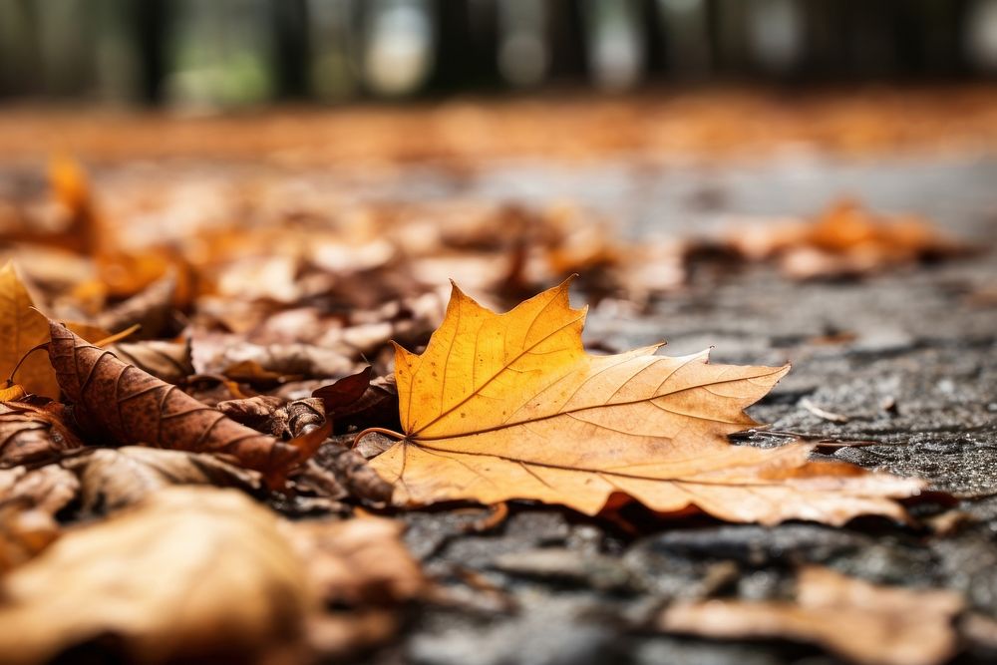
In this photo, of the point at (x=40, y=380) and the point at (x=618, y=553), the more distant one is the point at (x=40, y=380).
From the viewpoint of this photo, the yellow maple leaf at (x=599, y=426) is 34 centimeters away.
Seen from the camera, the point at (x=396, y=470) lies at a depth of 33 centimeters.
The distance separating the yellow maple leaf at (x=599, y=426) and the point at (x=396, y=470) is roughly 5 centimeters.
From the viewpoint of this photo, the point at (x=420, y=462) is 34 centimeters away.
